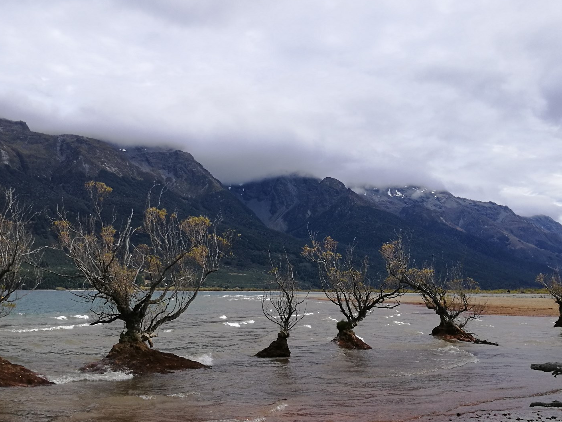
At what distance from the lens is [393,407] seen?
1659cm

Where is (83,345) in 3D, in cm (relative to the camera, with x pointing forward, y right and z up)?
(3633, -1535, -1047)

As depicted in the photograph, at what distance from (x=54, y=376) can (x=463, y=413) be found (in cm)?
1744

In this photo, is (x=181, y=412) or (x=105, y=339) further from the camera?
(x=105, y=339)

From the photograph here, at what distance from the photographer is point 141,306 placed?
76.0 feet

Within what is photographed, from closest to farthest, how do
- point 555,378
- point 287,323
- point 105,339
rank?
1. point 555,378
2. point 287,323
3. point 105,339

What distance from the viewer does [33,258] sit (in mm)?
23040

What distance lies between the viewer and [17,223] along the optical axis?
20.5 meters

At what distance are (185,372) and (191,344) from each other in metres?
13.9

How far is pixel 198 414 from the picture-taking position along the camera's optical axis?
15.4 meters

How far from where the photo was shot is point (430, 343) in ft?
122

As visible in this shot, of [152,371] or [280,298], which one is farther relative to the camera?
[280,298]

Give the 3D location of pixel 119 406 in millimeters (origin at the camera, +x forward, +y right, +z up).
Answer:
(16291, -5658, -6819)

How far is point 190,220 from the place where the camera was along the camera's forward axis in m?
24.8

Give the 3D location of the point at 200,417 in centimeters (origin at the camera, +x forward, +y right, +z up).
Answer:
(1510, -260, -663)

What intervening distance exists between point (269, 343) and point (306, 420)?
21.8 metres

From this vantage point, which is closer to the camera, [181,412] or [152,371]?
[181,412]

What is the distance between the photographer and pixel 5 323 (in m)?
56.5

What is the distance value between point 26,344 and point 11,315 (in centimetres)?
4022

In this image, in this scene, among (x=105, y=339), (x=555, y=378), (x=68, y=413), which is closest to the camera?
(x=68, y=413)

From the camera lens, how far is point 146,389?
19.3 meters

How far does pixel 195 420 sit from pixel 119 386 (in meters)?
6.77

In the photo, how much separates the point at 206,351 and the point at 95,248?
13.0 m
